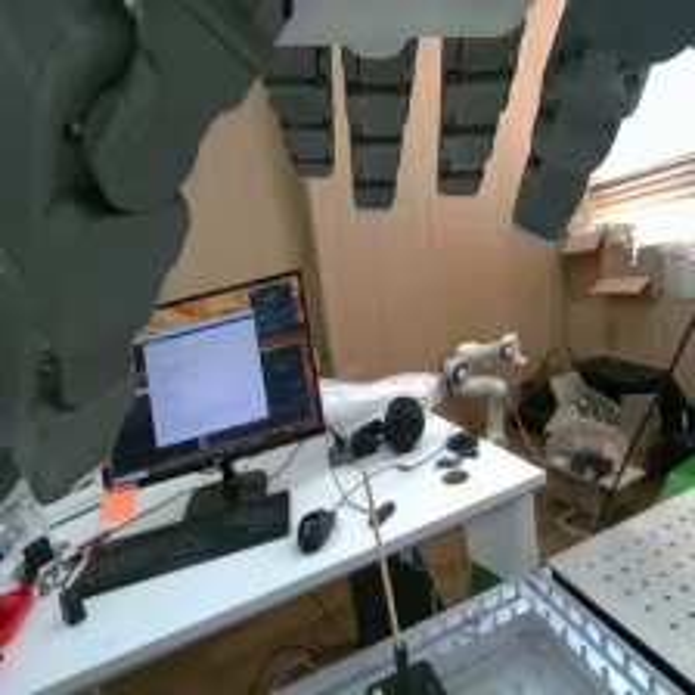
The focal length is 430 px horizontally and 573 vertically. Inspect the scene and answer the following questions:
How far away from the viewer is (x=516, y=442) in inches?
118.63

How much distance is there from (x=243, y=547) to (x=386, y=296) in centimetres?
191.9

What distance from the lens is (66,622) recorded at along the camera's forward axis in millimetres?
746

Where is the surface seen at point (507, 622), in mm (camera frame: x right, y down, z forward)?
(168, 226, 458)

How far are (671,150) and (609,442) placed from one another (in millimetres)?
1547

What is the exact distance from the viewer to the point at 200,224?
2309 millimetres

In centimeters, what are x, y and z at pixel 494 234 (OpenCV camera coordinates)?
(97.9, -57.7, 290.9)

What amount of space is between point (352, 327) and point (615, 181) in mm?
2126

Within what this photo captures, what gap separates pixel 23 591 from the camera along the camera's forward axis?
2.692ft

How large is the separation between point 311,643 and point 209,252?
156.4 centimetres

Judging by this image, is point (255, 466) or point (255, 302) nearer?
point (255, 302)

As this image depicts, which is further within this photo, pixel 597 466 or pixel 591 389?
pixel 591 389

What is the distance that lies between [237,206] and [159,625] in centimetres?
194.8

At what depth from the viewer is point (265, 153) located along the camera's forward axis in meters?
2.404

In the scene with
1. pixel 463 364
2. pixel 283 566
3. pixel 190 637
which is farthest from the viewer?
pixel 463 364

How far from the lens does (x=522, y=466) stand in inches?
35.25

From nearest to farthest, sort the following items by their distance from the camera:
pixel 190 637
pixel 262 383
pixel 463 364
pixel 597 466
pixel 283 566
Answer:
pixel 190 637 → pixel 283 566 → pixel 262 383 → pixel 597 466 → pixel 463 364

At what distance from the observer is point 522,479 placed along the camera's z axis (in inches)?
33.64

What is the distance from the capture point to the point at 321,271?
2485mm

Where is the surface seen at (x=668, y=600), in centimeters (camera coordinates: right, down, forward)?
(32.9, 20.0, 43.9)

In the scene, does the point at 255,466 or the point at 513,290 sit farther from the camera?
the point at 513,290

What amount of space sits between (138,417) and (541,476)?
919 mm

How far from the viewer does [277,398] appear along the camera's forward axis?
3.477ft
